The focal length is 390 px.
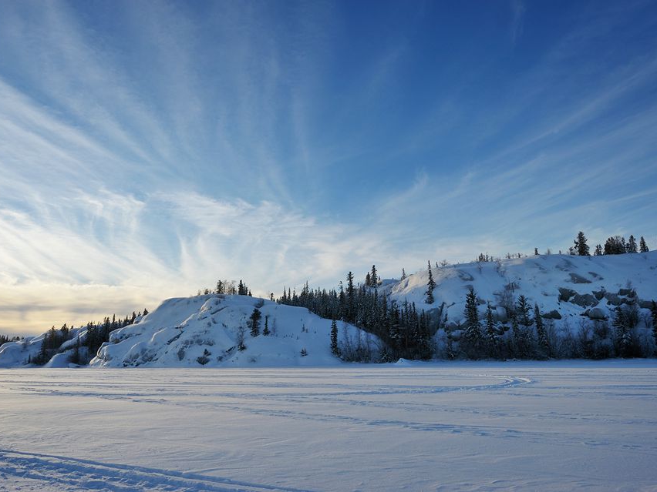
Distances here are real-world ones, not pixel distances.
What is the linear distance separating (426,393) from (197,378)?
2769 cm

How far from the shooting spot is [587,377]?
35339 millimetres

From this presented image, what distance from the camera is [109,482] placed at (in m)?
7.17

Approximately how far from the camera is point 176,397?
72.2 feet

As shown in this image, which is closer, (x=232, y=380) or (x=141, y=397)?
(x=141, y=397)

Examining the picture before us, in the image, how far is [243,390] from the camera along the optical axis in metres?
26.0

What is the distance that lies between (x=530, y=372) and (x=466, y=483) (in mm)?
45621

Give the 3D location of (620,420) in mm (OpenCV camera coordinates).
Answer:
(9687, 5835, 13544)

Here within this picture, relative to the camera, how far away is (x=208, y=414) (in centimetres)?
1548

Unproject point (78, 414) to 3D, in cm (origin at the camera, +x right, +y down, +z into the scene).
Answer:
(-1033, 700, 1582)

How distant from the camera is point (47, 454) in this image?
362 inches

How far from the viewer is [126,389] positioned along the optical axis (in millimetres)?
27997

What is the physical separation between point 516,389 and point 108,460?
24.2 m

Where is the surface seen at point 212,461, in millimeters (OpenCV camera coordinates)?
(-2537, 4721, 8474)

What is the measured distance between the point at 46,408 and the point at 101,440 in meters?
10.5

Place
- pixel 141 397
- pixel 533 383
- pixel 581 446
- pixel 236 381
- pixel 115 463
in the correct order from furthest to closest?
pixel 236 381, pixel 533 383, pixel 141 397, pixel 581 446, pixel 115 463

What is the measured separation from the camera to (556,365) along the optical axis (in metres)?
69.2

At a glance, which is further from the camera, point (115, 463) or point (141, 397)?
point (141, 397)

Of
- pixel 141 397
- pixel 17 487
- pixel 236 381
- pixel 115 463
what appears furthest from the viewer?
pixel 236 381

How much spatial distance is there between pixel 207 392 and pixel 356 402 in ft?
36.4

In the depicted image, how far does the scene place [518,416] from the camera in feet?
47.4

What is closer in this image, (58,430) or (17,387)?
(58,430)

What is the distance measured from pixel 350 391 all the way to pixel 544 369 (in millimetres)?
38605
